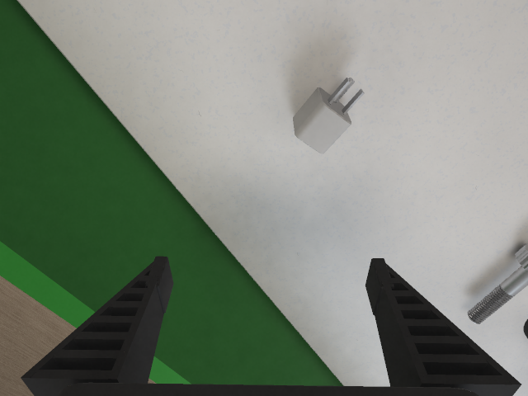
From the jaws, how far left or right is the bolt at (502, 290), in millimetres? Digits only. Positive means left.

-228

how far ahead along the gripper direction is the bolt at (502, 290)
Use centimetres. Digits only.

13

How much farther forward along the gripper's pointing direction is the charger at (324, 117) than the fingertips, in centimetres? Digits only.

11

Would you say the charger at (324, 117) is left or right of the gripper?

right

